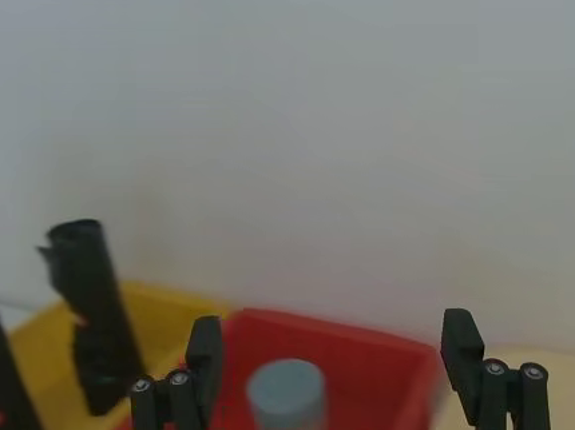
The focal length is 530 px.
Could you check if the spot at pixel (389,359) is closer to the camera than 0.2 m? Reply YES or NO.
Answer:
NO
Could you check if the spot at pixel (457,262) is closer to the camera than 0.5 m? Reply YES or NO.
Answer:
YES
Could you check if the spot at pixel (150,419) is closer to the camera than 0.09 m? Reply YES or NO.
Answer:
NO
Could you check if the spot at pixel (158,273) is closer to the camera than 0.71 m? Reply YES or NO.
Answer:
YES
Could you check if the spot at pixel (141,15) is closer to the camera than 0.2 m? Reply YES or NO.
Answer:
NO
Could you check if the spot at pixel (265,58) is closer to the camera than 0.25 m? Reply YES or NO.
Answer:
NO
